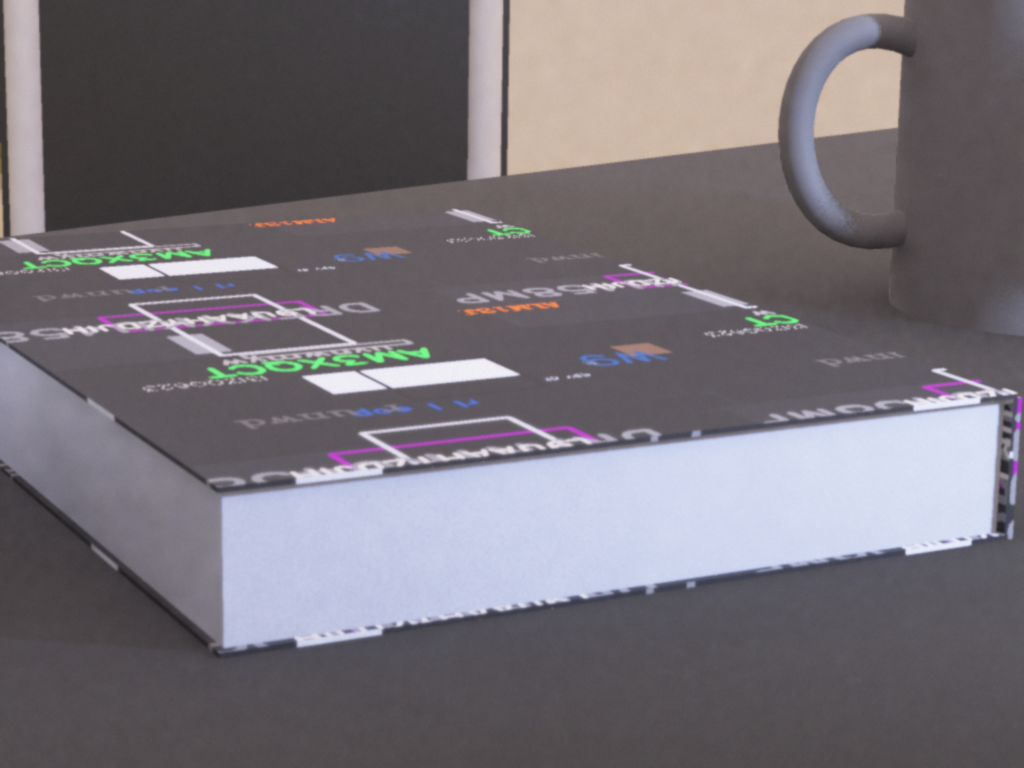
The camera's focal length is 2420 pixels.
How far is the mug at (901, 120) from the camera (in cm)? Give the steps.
Physical size ≈ 8.3 cm
Edges: (901, 16), (901, 310)
Apparent size = 310 - 16 = 294 px
Distance = focal length * physical size / apparent size = 2420 * 8.3 / 294 = 68.3 cm
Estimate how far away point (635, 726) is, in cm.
36.9
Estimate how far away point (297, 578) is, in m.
0.40
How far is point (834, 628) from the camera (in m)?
0.41
